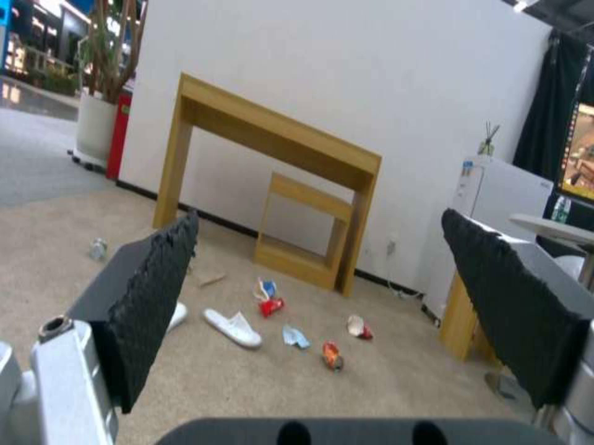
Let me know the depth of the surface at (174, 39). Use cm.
The distance from the camera to the surface at (174, 39) is 236.9 centimetres.

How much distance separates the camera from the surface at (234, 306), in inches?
The distance between the lens and the surface at (234, 306) is 54.6 inches.

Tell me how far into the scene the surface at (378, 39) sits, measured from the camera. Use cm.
The surface at (378, 39) sits 248.3 centimetres from the camera.

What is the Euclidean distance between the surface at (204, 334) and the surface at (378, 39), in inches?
The vector from the surface at (204, 334) to the surface at (378, 39) has a length of 88.5 inches.

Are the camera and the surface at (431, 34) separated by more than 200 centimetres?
yes

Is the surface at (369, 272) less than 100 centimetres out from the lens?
no

